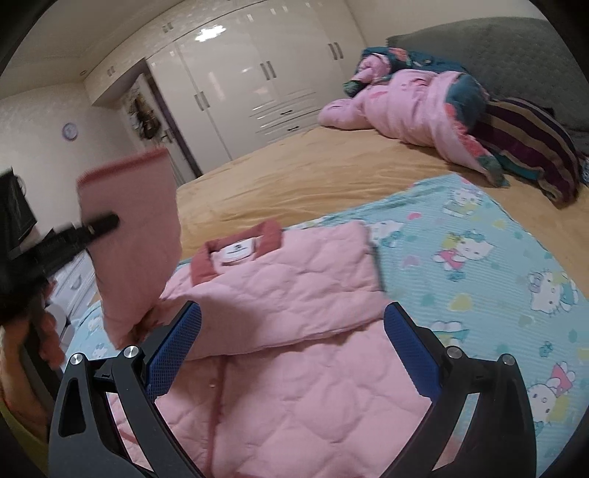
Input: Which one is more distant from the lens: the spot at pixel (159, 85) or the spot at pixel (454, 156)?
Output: The spot at pixel (159, 85)
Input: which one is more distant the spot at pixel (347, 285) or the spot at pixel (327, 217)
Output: The spot at pixel (327, 217)
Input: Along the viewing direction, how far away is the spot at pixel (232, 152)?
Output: About 2469 millimetres
